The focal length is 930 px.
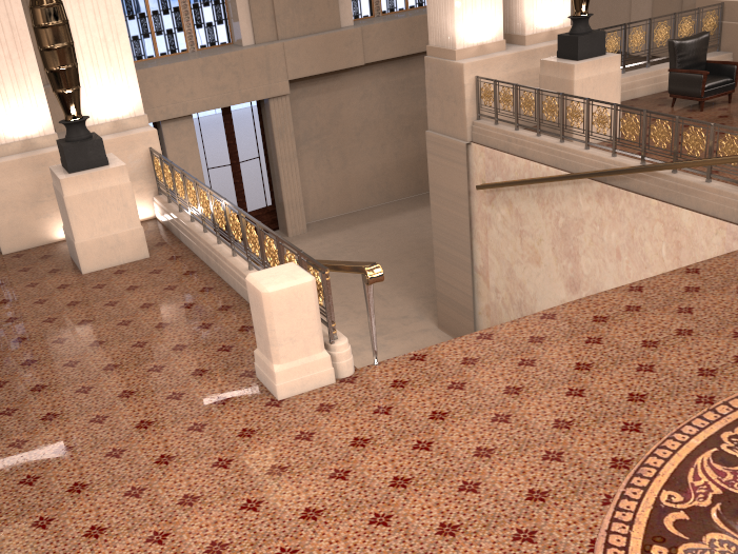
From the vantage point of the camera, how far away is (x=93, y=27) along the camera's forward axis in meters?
10.3

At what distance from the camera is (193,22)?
59.2 ft

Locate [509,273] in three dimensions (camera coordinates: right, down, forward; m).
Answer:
(1.81, -0.03, 12.27)

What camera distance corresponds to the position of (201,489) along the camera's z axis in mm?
5420

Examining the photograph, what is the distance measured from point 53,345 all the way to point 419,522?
4090 millimetres

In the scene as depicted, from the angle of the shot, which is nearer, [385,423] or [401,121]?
[385,423]

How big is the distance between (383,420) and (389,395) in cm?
34

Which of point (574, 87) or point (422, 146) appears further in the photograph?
point (422, 146)

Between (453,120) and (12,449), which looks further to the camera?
(453,120)

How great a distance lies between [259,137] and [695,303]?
12844 mm

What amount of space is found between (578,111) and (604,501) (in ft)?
20.9

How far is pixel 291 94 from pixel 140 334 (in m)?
11.9

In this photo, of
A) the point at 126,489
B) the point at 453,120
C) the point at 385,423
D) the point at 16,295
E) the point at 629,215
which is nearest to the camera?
the point at 126,489

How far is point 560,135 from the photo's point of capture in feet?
35.6

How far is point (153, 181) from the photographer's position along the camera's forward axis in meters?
10.7

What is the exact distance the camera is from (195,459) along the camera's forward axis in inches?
226

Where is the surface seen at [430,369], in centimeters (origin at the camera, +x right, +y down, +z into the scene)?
(43, 65, 660)

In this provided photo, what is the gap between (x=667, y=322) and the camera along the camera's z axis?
691 centimetres

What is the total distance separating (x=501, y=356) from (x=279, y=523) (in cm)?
233

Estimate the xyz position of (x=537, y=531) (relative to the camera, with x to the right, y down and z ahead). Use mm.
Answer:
(883, 1321, 4758)

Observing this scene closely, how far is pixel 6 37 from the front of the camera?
9.90m

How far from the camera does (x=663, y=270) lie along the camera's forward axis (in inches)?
378

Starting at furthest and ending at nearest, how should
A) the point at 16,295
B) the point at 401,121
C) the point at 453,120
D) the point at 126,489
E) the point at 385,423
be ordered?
the point at 401,121 > the point at 453,120 > the point at 16,295 > the point at 385,423 > the point at 126,489
